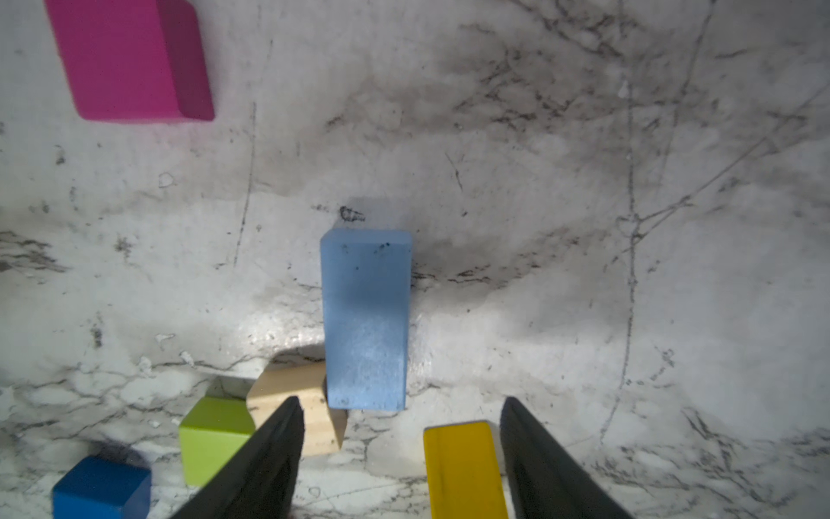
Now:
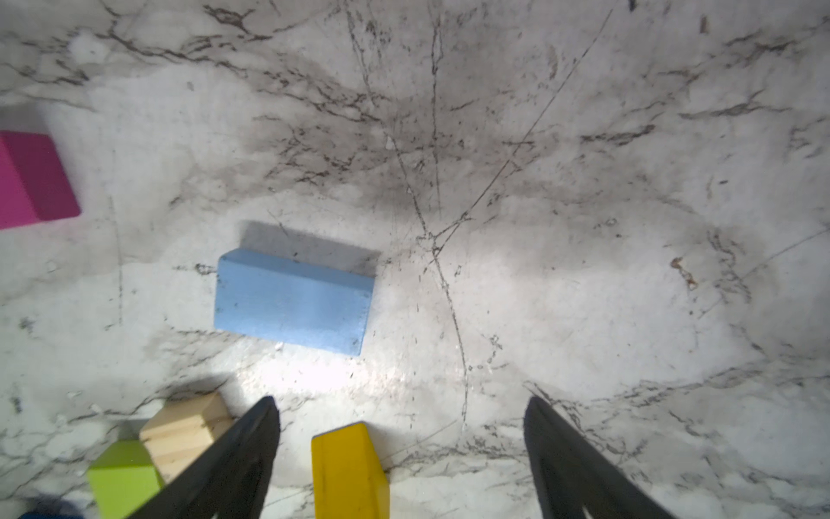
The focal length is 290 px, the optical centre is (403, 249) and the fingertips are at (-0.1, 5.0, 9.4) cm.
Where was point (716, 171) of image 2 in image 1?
out of view
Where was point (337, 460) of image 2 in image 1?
[458, 458]
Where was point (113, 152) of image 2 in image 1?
[270, 43]
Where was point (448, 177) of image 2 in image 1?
[682, 146]
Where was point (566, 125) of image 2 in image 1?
out of view
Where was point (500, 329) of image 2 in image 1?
[679, 343]
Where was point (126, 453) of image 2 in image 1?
[215, 414]
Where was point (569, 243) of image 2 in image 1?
[800, 255]
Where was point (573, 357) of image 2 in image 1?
[752, 389]
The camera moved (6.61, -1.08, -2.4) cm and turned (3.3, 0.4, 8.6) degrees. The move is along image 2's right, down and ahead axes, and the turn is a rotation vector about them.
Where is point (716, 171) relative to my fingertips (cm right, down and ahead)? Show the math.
In image 1: out of view, so can't triangulate
Depth by eye ≈ 12.3 cm
Right of the camera ≈ 13.3 cm
Down from the camera ≈ -3.1 cm
Offset = (right, down, depth) − fingertips = (13.3, -3.1, 12.3) − (-0.1, 5.0, 9.4) = (13.4, -8.1, 2.9) cm
Between the fingers? no
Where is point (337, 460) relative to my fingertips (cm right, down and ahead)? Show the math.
In image 1: (458, 458)
Lens distortion: small
With the camera's turn undone = (458, 458) rotated by (-3.3, -0.4, -8.6) degrees = (491, 473)
Parallax in x = 491 − 337 = 154 px
Pixels from centre = 491 − 403 = 88 px
Depth = (focal length × move right − pixels from centre × move ahead) ÷ parallax = (290 × 6.61 − 88 × (-2.4)) ÷ 154 = (1916.9 − (-211.2)) ÷ 154 = 2128.1 ÷ 154 = 13.8 cm
Right of the camera ≈ -3.1 cm
Down from the camera ≈ 9.4 cm
Offset = (right, down, depth) − fingertips = (-3.1, 9.4, 13.8) − (-0.1, 5.0, 9.4) = (-3.0, 4.4, 4.4) cm
Between the fingers? no
